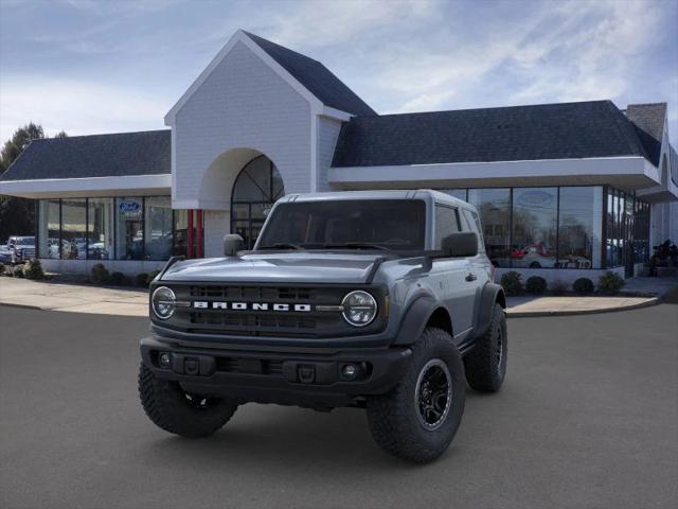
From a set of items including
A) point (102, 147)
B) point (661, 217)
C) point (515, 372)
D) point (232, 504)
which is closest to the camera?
point (232, 504)

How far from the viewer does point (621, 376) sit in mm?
8711

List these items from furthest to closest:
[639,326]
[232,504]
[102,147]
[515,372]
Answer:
1. [102,147]
2. [639,326]
3. [515,372]
4. [232,504]

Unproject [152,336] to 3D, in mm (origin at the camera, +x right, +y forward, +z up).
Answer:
(-1451, 5527, -637)

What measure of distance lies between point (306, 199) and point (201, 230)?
760 inches

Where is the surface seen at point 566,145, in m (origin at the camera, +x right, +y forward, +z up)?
(6.57, 20.58, 3.14)

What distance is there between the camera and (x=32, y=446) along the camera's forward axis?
577 centimetres

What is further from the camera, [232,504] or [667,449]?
[667,449]

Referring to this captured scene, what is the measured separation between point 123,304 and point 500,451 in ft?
48.3

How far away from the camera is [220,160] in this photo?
24.2 metres

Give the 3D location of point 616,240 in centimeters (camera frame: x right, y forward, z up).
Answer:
(949, 2441, 49)

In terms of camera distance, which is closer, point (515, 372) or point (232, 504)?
point (232, 504)

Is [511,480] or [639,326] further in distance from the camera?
[639,326]

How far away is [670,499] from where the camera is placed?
14.9 feet

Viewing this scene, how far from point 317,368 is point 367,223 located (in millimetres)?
2060

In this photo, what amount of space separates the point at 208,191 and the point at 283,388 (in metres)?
20.4

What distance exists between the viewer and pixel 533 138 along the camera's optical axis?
21.2m

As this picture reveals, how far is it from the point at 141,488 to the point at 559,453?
3.13m

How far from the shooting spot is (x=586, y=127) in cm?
2075

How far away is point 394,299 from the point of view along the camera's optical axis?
4957mm

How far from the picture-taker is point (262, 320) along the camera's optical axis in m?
5.06

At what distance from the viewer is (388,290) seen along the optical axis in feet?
16.0

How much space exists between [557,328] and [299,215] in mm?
8406
